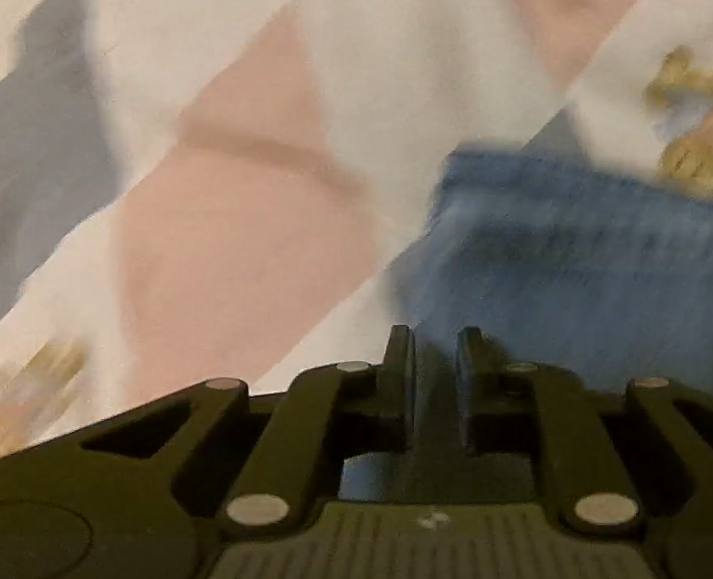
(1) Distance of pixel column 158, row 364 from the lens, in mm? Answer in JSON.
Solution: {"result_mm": 242}
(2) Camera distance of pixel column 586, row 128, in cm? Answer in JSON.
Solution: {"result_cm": 24.5}
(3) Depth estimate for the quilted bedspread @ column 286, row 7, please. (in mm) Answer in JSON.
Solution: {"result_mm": 245}
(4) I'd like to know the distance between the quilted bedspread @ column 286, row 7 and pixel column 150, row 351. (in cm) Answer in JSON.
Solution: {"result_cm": 16.3}
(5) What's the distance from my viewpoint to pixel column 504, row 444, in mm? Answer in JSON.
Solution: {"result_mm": 97}
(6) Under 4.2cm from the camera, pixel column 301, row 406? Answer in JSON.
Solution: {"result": false}
